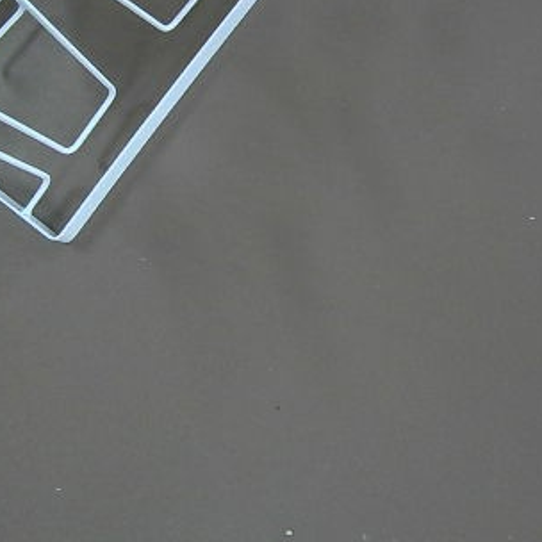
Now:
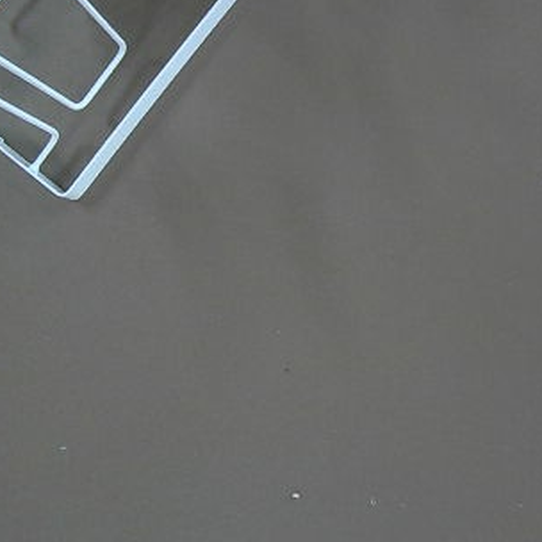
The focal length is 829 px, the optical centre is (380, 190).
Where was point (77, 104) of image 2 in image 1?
[67, 148]
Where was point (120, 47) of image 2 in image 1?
[109, 91]
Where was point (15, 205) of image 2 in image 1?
[8, 249]
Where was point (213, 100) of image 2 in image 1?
[201, 142]
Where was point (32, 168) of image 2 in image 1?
[25, 212]
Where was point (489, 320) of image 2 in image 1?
[477, 353]
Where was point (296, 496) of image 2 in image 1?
[290, 533]
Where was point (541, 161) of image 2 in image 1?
[524, 195]
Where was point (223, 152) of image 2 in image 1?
[212, 192]
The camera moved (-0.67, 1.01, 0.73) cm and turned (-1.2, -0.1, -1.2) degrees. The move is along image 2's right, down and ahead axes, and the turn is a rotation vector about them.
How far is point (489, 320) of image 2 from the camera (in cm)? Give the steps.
In image 1: (477, 353)
Lens distortion: small
With the camera's turn undone = (477, 353) rotated by (1.2, 0.1, 1.2) degrees = (475, 337)
Disparity in y = 337 - 320 = 17 px
Pixels from centre = 337 - 190 = 147 px
Depth = (focal length × move down - pixels from centre × move ahead) / disparity = (829 × 1.01 - 147 × 0.73) / 17 = (837.29 - 107.31) / 17 = 729.98 / 17 = 42.9 cm
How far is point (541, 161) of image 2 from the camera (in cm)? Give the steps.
In image 1: (524, 195)
Lens distortion: small
With the camera's turn undone = (524, 195) rotated by (1.2, 0.1, 1.2) degrees = (526, 181)
Disparity in y = 181 - 161 = 20 px
Pixels from centre = 181 - 190 = -9 px
Depth = (focal length × move down - pixels from centre × move ahead) / disparity = (829 × 1.01 - (-9) × 0.73) / 20 = (837.29 - (-6.57)) / 20 = 843.86 / 20 = 42.2 cm
